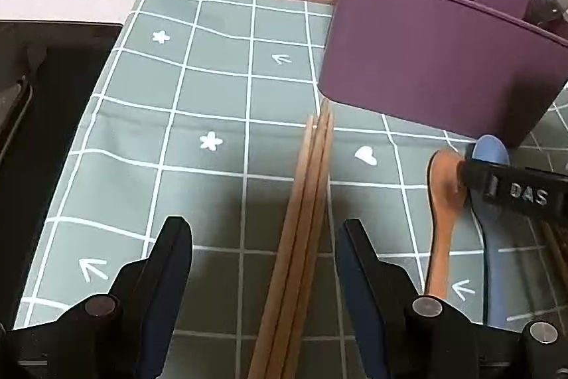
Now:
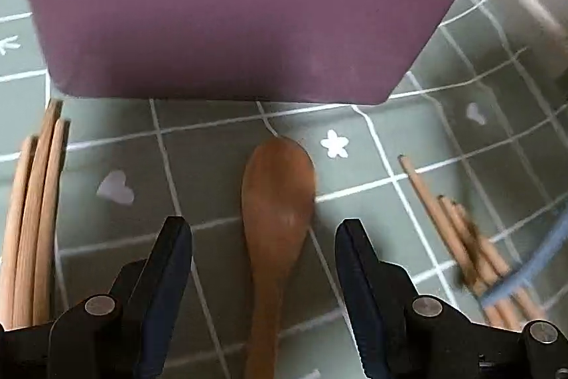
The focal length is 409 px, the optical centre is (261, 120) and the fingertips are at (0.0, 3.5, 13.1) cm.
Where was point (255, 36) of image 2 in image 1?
[451, 91]
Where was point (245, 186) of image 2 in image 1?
[432, 172]
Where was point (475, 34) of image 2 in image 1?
out of view
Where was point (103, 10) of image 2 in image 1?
[380, 54]
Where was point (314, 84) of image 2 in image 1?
[478, 127]
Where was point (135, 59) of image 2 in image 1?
[382, 90]
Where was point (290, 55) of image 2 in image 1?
[470, 104]
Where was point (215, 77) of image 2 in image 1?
[425, 109]
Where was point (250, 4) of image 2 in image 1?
[458, 69]
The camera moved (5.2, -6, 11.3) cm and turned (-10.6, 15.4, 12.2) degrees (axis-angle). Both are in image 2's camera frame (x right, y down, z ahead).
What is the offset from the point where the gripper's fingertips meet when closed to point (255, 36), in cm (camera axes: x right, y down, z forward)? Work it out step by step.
Match in image 1: (451, 91)
Lens distortion: too large to triangulate
Depth ~ 16.1 cm
Right of the camera = (x - centre x) * depth / focal length = (255 - 261) * 16.1 / 409 = -0.2 cm
Down from the camera = (y - centre y) * depth / focal length = (36 - 120) * 16.1 / 409 = -3.3 cm
Offset = (right, down, depth) - fingertips = (-0.2, -3.3, 16.1) - (0.0, 3.5, 13.1) = (-0.2, -6.8, 3.0) cm
Between the fingers? no
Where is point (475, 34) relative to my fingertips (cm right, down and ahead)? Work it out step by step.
Match in image 1: out of view, so can't triangulate
Depth ~ 25.2 cm
Right of the camera ~ 14.9 cm
Down from the camera ~ -6.0 cm
Offset = (right, down, depth) - fingertips = (14.9, -6.0, 25.2) - (0.0, 3.5, 13.1) = (14.9, -9.5, 12.1) cm
Between the fingers? no
